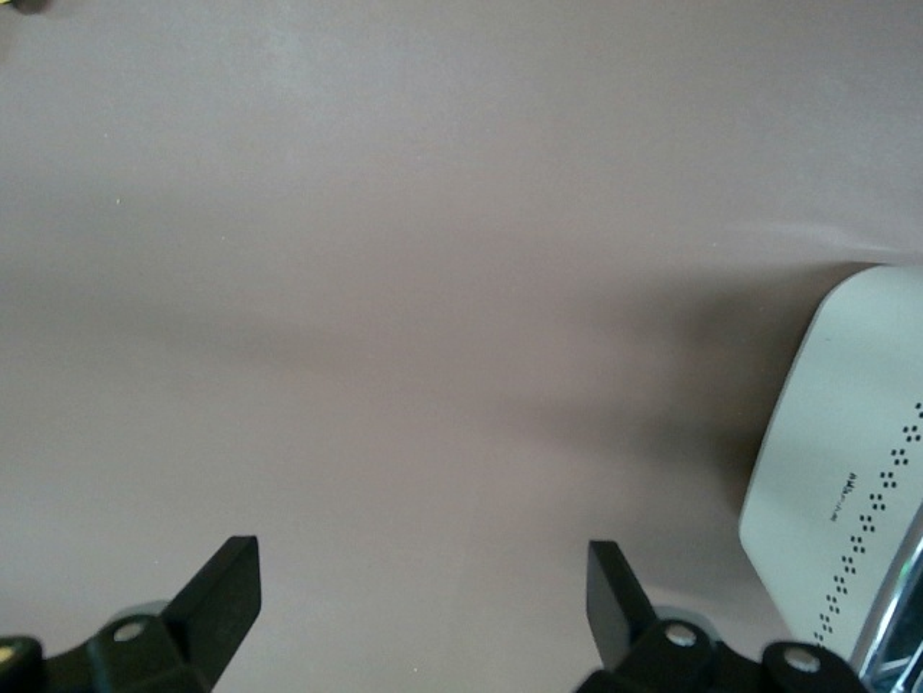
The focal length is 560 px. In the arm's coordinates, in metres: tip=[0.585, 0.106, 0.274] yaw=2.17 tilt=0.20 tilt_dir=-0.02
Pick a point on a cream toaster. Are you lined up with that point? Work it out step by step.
Cream toaster: at (851, 506)
Spot straight below the gripper: (489, 327)
Offset right in the image: about 0.205 m
Offset up in the image: about -0.066 m
Image right, in the arm's axes = (cos(yaw), sin(yaw)) = (cos(2.17), sin(2.17)) = (-0.564, 0.826)
Image up, in the arm's axes = (-sin(yaw), cos(yaw)) = (-0.826, -0.564)
Move = offset right * image right + offset up * image up = 0.205 * (-0.564, 0.826) + (-0.066) * (-0.826, -0.564) = (-0.061, 0.207) m
New position = tip + move = (0.585, 0.106) + (-0.061, 0.207) = (0.524, 0.313) m
Length of the move = sqrt((-0.061)^2 + 0.207^2) = 0.216 m
Lined up (within 0.02 m)? 0.216 >= 0.02, so no
